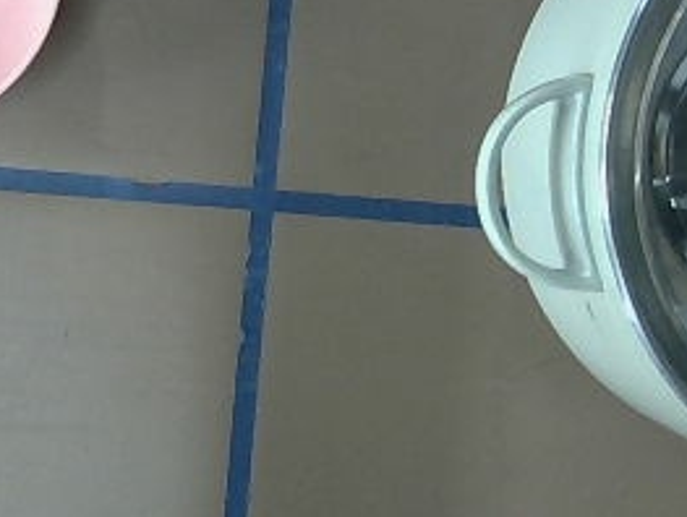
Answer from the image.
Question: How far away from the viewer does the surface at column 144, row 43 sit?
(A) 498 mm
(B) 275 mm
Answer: (A)

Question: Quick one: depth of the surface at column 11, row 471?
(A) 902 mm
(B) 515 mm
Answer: (B)

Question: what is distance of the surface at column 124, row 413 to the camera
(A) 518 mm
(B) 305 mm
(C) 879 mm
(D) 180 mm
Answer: (A)

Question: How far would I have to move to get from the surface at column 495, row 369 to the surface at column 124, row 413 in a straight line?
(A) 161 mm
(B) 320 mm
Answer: (A)

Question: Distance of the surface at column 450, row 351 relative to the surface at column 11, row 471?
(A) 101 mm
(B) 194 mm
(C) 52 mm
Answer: (B)

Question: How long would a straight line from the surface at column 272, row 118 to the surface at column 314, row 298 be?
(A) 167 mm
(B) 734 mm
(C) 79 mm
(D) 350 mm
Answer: (C)

